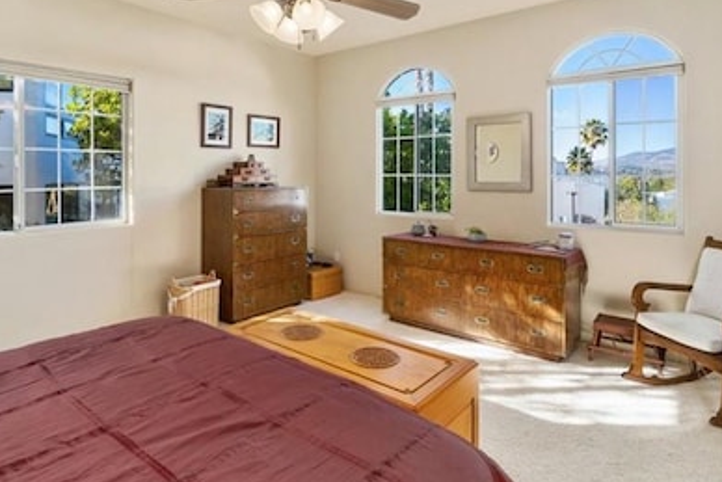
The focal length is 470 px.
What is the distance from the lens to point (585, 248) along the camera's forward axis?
3.73 meters

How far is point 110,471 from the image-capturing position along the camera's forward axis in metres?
1.21

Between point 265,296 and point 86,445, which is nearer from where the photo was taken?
point 86,445

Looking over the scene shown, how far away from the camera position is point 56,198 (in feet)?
11.7

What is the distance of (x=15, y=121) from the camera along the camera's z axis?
3268 millimetres

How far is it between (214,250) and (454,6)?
9.81 ft

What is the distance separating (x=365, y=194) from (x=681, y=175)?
2.83 metres

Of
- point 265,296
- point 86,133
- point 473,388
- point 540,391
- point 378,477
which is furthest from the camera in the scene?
point 265,296

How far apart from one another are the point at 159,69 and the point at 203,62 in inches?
18.0

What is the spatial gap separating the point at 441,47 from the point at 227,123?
7.25 ft

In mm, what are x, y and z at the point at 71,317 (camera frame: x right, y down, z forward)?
(-2176, 544, 3617)

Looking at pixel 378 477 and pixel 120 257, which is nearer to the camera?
pixel 378 477

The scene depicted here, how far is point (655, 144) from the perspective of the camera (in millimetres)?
3416

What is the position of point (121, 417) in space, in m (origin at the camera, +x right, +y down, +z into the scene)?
(-0.69, 0.50, 1.44)

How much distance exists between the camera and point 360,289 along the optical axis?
5257mm

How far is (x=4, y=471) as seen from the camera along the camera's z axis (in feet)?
3.92

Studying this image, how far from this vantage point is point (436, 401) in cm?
201

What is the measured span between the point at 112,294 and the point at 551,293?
338 centimetres

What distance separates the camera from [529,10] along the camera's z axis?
3.74 metres

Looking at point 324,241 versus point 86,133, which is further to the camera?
point 324,241

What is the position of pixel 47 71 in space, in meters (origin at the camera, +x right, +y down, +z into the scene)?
(-2.31, -1.26, 3.30)

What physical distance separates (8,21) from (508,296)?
13.4 feet

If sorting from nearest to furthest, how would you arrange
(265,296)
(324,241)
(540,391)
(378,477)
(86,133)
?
(378,477), (540,391), (86,133), (265,296), (324,241)
